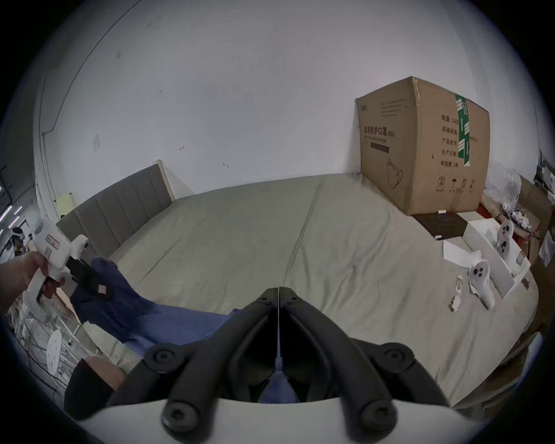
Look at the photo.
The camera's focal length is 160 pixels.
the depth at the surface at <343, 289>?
Approx. 12.4 inches.
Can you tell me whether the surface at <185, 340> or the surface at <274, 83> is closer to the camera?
The surface at <185, 340>.
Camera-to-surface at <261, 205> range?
Approx. 29.7 inches.
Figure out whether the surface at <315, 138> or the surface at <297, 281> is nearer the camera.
The surface at <297, 281>.
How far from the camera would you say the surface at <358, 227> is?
Approx. 19.2 inches.
